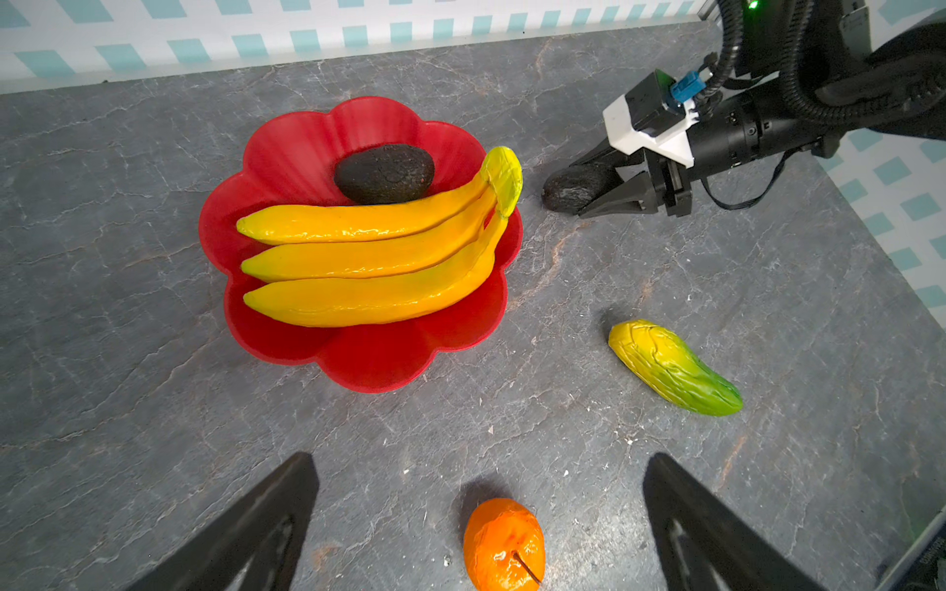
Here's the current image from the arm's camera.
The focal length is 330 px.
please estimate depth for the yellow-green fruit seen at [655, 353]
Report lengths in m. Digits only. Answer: 0.302
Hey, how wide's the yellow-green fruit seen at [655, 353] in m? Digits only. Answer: 0.048
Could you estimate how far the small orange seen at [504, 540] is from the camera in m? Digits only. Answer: 0.233
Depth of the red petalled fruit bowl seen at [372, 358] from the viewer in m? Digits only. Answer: 0.258
